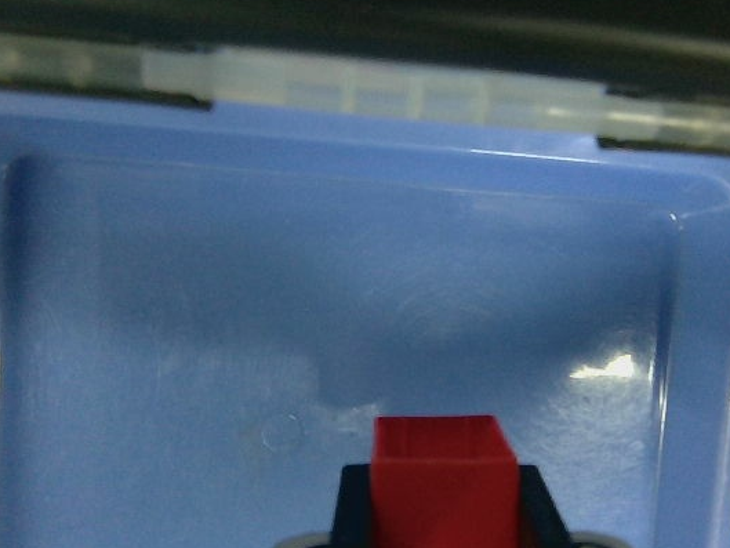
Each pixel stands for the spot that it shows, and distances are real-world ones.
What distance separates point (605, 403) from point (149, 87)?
24.4cm

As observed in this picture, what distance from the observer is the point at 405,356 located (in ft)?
0.896

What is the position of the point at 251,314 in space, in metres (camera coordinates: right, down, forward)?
(-0.047, 0.016, 0.267)

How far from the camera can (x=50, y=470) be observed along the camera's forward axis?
26.4cm

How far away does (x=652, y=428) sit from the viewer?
286 millimetres

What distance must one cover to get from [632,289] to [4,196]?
0.263 meters

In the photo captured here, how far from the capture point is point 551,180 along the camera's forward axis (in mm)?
260

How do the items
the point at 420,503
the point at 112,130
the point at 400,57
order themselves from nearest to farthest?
the point at 400,57
the point at 420,503
the point at 112,130

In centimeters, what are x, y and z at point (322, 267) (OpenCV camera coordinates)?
(-1.8, -0.3, 26.8)

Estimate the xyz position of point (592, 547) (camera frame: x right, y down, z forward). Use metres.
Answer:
(0.041, 0.049, 0.114)

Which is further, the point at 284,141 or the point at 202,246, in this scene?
the point at 202,246

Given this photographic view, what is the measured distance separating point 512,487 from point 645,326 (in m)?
0.176

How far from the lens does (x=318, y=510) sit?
275 millimetres

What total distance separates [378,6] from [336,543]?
9.4 cm

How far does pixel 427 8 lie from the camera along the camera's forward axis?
9.6 cm

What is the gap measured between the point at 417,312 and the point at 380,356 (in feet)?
0.081

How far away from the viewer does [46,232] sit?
258 millimetres

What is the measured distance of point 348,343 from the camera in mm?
271

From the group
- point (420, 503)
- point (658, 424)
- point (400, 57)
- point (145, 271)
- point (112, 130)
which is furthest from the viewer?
point (658, 424)

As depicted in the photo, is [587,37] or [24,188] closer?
[587,37]

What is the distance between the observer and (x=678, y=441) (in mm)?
280

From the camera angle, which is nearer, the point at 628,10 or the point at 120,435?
the point at 628,10
